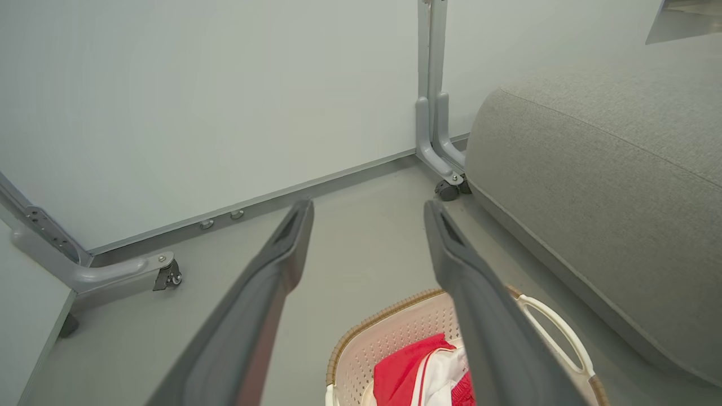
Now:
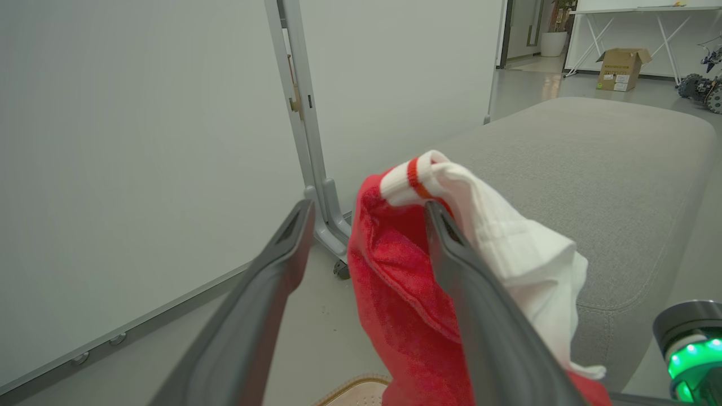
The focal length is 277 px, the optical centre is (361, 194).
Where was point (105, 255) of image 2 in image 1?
[231, 131]
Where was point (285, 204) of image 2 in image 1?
[394, 113]
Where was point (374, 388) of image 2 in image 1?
hidden
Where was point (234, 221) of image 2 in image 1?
[344, 121]
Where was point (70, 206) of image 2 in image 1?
[207, 76]
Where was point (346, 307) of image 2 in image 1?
hidden
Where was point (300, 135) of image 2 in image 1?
[424, 33]
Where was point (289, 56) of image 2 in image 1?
out of view
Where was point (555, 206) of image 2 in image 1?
out of view
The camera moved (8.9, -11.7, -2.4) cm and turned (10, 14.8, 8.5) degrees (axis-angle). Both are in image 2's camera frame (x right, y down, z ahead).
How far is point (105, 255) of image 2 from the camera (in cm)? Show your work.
Match in image 1: (231, 131)
Lens distortion: too large to triangulate
Depth by eye ≈ 58.0 cm
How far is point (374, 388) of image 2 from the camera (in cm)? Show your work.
Match in image 1: hidden, so can't triangulate
Depth by eye ≈ 45.0 cm
